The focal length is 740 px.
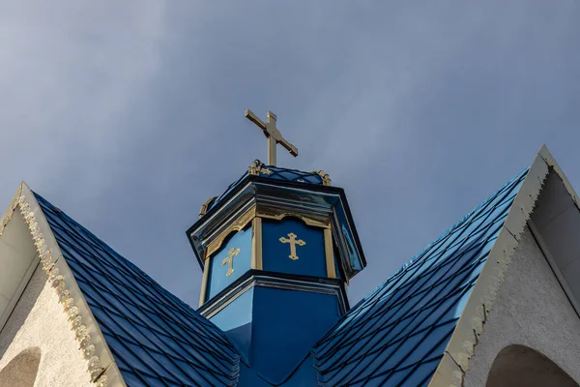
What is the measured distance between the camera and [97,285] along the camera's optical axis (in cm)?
606

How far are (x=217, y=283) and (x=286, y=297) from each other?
1.76 m

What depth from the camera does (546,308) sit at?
6512 mm

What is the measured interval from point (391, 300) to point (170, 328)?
2.17 meters

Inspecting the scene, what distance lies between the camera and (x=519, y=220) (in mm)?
6227

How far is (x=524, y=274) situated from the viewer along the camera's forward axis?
659 centimetres

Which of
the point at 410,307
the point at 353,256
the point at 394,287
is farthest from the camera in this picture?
the point at 353,256

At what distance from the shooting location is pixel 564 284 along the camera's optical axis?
710 cm

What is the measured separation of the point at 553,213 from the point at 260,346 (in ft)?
11.0

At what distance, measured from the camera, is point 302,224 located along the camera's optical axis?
10.8m

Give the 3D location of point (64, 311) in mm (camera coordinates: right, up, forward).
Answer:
(-1663, -865, 5465)

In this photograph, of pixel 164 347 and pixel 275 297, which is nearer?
pixel 164 347

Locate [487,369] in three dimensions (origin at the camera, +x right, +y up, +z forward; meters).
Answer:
(1.41, -1.25, 5.29)

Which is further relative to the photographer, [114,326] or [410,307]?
[410,307]

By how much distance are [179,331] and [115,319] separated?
4.87ft

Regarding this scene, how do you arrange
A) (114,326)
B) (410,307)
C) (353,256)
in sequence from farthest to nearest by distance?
(353,256) > (410,307) > (114,326)

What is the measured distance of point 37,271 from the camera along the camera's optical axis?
705 cm

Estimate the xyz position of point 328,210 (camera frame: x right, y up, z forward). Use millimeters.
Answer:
(571, -253, 11102)

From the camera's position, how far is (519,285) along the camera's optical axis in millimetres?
6375

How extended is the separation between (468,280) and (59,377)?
10.2 ft

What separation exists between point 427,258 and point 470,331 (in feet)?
9.05

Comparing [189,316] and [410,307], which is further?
[189,316]

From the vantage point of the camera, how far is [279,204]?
10.8 meters
